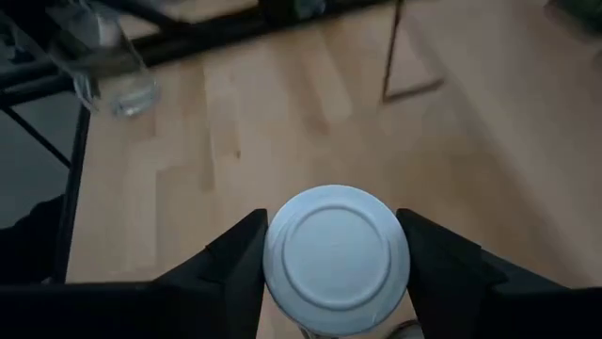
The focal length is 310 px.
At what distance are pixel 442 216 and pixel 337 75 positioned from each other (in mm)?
267

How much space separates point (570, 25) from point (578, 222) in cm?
19.8

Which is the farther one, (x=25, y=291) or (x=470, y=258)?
(x=470, y=258)

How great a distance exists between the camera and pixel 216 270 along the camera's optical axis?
2.52 inches

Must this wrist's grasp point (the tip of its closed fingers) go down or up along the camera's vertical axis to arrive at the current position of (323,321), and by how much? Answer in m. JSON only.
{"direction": "down", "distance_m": 0.023}

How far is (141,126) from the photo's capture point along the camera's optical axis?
0.491 metres

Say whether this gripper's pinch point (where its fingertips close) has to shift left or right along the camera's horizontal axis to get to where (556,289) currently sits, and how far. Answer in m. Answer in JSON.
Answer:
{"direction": "right", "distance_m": 0.033}

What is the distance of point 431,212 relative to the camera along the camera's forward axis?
36.3 centimetres

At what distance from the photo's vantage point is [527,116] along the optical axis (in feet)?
0.793

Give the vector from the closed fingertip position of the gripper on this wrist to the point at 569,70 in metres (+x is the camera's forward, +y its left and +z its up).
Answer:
(0.148, -0.214, 0.104)

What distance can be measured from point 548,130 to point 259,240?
0.254 m

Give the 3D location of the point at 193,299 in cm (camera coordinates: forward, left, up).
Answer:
(4.9, 1.8, -2.1)

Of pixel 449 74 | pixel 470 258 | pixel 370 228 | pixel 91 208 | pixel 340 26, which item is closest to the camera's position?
pixel 470 258

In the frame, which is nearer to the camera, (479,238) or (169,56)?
(479,238)

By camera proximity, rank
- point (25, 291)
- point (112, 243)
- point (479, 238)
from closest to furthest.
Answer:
point (25, 291) < point (479, 238) < point (112, 243)

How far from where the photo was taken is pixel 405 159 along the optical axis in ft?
1.317

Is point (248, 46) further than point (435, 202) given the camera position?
Yes

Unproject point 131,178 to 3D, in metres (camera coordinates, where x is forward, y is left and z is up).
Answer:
(0.444, 0.253, -0.011)

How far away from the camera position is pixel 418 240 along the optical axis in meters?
0.086

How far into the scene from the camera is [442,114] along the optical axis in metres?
0.427

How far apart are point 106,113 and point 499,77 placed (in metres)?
0.568

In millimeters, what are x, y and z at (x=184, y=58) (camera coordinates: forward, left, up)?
(560, 220, 206)

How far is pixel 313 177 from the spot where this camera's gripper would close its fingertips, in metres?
0.297

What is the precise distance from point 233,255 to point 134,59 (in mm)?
499

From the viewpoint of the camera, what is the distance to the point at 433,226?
90mm

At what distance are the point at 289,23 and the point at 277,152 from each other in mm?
270

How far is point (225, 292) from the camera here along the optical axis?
0.198ft
